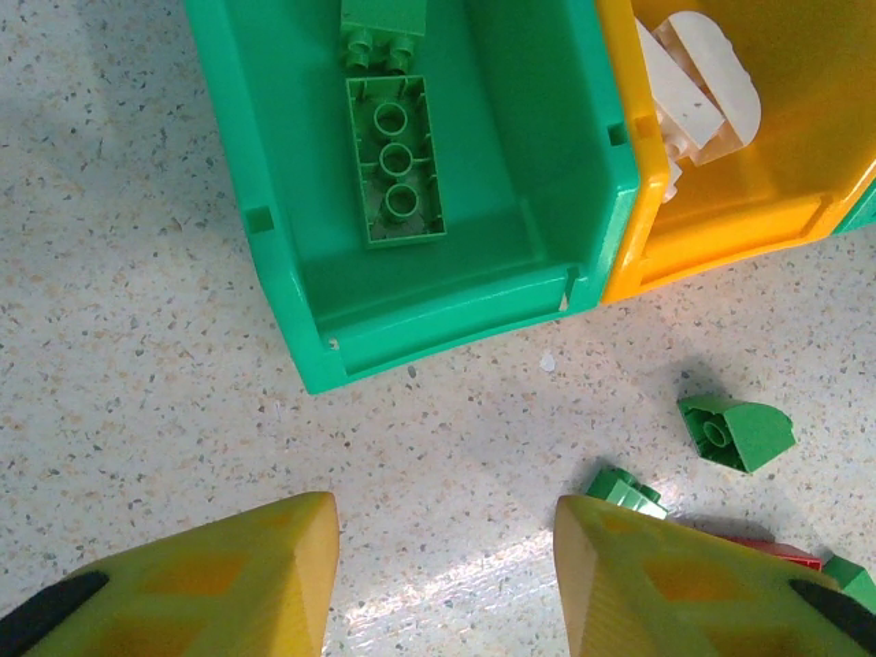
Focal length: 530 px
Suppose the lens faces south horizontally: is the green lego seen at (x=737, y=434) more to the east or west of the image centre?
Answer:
west
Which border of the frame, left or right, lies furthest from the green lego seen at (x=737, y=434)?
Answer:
left
